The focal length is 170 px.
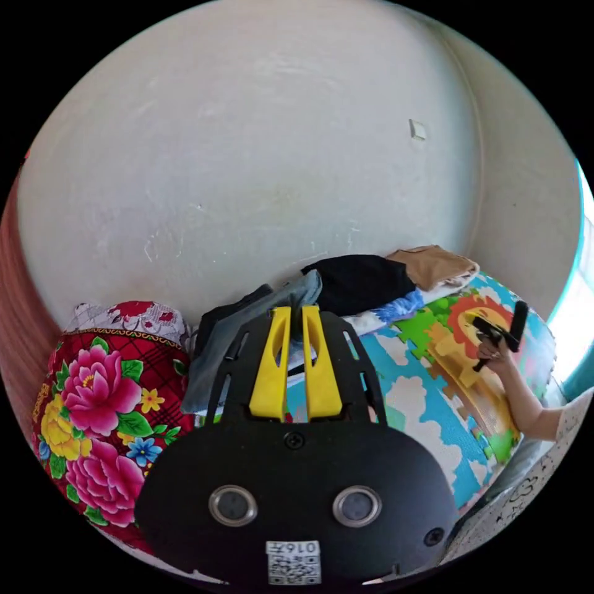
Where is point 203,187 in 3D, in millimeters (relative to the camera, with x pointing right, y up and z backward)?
(-303, 365, -433)

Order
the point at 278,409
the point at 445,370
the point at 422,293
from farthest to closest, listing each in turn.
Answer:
the point at 422,293
the point at 445,370
the point at 278,409

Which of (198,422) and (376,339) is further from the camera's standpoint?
(376,339)

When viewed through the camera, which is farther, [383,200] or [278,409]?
[383,200]

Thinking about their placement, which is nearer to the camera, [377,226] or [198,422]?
[198,422]

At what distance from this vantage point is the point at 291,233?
632 millimetres

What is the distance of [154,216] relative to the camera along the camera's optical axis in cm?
41.7

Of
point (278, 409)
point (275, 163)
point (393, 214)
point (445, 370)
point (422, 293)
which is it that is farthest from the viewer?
point (393, 214)

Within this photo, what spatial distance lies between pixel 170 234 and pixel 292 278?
0.505 metres

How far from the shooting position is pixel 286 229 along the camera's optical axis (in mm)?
617

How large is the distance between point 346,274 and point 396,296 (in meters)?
0.185

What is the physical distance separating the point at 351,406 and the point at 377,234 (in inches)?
33.70

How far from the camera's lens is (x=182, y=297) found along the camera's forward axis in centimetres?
61.2

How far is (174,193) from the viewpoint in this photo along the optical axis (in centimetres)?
40.8

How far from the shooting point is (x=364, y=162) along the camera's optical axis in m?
0.529

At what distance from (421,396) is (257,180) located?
802mm

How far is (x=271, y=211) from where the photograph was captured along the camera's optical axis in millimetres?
561

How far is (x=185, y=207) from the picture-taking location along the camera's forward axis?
448mm

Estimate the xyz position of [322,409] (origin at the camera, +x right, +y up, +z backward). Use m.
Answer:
(0.009, -0.042, -0.060)

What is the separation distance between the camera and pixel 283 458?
0.040m

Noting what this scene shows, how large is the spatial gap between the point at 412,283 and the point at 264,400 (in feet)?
1.966

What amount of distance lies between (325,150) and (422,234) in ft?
2.463

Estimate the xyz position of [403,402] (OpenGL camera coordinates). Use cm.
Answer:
(26.8, -25.7, -35.8)
